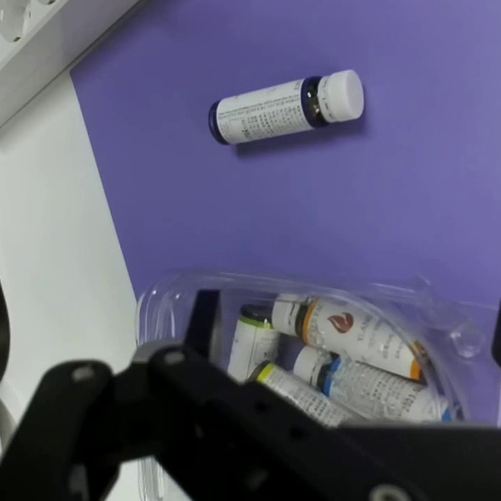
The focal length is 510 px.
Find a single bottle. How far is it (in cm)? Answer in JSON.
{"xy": [287, 107], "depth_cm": 24.1}
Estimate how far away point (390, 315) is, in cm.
23.2
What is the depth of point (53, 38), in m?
0.330
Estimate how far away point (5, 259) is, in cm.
42.8
